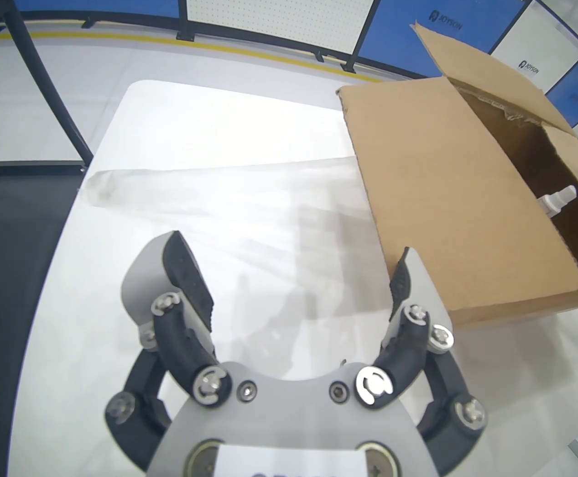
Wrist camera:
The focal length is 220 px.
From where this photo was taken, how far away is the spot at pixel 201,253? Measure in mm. ~234mm
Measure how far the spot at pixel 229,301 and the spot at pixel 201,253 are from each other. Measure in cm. ~6.1cm
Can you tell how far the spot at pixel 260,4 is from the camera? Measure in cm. ~160.0cm
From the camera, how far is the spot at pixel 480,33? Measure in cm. ~186.3cm
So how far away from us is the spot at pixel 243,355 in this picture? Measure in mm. ~198mm
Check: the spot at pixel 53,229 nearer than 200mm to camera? No
